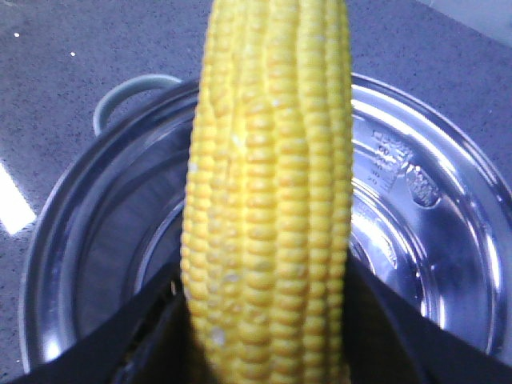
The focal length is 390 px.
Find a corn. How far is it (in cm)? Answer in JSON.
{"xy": [268, 200], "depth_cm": 9.6}
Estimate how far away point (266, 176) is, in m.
0.10
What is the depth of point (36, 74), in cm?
45.3
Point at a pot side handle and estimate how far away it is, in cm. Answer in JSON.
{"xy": [128, 92], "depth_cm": 26.8}
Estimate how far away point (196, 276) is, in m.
0.10
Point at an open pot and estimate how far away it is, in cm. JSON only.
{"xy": [72, 224], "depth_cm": 20.7}
